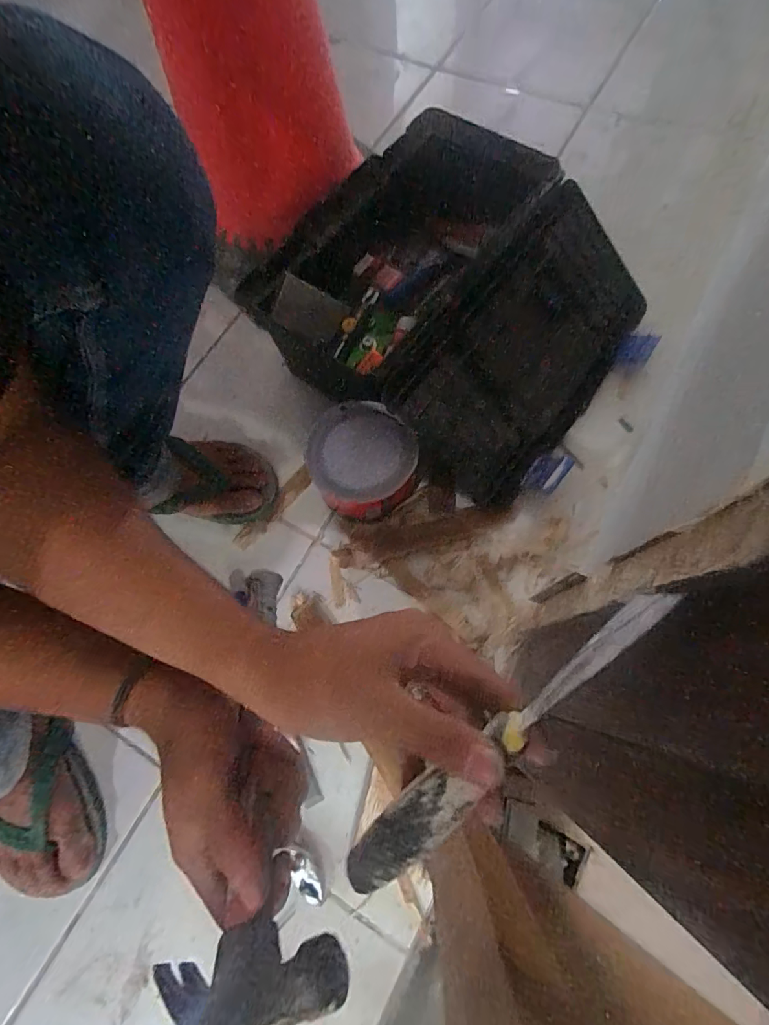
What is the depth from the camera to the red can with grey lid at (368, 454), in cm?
55.6
